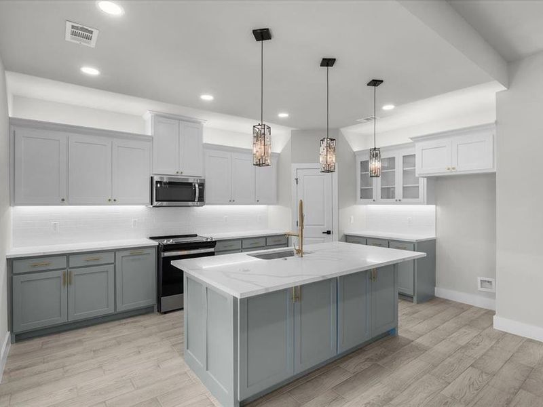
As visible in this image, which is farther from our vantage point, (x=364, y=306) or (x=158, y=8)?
(x=364, y=306)

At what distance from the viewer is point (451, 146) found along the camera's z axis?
14.4 ft

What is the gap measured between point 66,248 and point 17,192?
84 cm

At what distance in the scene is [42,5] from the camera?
211 centimetres

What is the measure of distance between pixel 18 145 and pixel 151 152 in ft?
4.92

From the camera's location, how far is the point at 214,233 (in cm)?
550

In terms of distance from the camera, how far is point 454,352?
10.2 ft

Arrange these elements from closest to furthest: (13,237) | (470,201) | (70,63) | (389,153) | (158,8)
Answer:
(158,8) < (70,63) < (13,237) < (470,201) < (389,153)

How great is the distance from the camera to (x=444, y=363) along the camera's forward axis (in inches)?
114

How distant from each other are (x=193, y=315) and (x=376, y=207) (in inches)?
169

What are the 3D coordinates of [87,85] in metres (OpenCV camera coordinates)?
(-2.01, -1.29, 3.43)

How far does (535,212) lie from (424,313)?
1830 millimetres

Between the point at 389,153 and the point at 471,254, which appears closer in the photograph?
the point at 471,254

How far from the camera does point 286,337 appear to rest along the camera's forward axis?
2.50 m

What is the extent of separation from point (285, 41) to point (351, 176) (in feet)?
12.2

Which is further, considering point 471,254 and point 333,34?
point 471,254

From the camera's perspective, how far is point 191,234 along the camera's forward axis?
522 centimetres

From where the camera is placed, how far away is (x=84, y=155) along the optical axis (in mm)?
4084

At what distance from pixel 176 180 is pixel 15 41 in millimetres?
2474

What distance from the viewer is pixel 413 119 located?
16.9 feet

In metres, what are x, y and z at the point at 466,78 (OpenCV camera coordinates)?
(2.02, -1.29, 3.22)

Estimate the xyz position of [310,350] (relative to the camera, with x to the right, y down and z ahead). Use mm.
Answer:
(333, 1251, 2662)

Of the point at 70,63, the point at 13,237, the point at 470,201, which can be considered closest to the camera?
the point at 70,63
